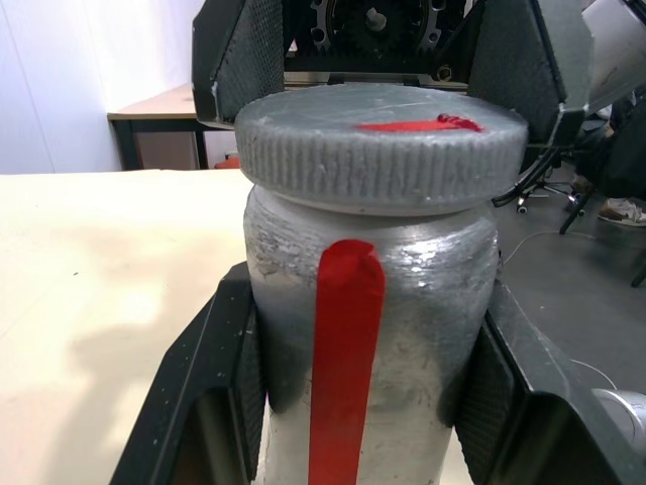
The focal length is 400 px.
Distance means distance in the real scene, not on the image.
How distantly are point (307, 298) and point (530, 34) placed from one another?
57mm

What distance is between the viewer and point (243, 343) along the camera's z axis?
0.212 feet

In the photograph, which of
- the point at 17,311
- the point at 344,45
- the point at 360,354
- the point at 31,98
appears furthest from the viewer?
the point at 31,98

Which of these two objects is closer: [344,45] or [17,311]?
[344,45]

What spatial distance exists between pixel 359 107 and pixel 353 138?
0.58 inches

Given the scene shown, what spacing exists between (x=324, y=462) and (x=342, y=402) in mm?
16

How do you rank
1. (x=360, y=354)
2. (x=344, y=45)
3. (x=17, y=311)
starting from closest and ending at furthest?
(x=360, y=354)
(x=344, y=45)
(x=17, y=311)

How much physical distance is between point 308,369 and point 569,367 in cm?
4.1

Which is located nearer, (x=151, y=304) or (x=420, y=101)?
(x=420, y=101)

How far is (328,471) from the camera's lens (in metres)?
0.074

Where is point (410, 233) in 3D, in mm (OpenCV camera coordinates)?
(13, -1, 58)

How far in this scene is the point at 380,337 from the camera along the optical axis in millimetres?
61

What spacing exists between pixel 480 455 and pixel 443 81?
0.110 metres

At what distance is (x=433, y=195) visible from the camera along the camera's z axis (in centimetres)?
5.4

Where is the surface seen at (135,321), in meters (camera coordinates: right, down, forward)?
(-0.157, 0.066, 0.334)

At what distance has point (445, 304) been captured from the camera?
0.060m

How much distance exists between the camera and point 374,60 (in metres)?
0.128

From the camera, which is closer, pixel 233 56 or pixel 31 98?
pixel 233 56

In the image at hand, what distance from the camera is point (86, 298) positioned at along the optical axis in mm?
364

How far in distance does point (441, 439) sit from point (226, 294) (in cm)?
5.1

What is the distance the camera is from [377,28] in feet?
0.405

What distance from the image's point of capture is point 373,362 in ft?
0.207

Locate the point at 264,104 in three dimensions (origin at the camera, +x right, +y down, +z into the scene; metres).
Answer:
(-0.010, -0.024, 0.068)
